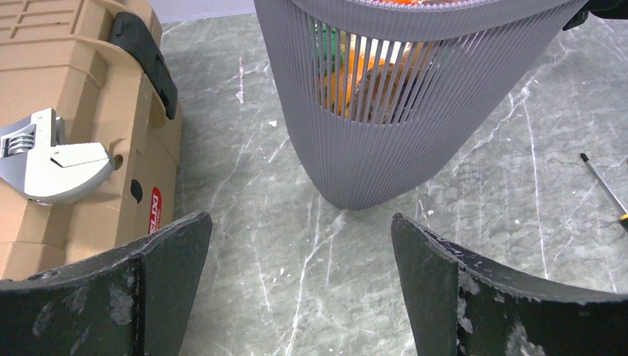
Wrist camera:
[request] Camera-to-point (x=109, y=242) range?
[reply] 8.6 inches.
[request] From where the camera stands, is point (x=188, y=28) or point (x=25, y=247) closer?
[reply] Point (x=25, y=247).
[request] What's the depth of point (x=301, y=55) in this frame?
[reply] 8.7 inches.
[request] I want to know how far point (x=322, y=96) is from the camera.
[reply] 9.7 inches.
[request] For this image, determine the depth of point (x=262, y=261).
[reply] 15.4 inches.
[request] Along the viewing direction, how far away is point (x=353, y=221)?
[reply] 16.3 inches.
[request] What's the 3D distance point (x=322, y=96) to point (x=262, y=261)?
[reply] 9.0 inches.
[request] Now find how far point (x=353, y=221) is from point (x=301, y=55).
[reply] 9.6 inches.
